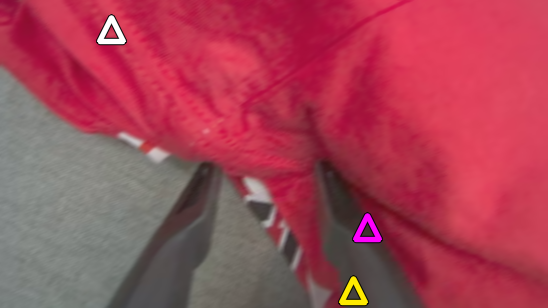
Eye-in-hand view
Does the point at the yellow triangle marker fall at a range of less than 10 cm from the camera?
Yes

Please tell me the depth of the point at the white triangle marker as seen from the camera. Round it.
It's about 8 cm away.

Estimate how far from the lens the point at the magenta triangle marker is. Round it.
Looks like 8 cm.

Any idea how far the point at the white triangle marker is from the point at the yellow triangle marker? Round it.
The distance is about 9 cm.

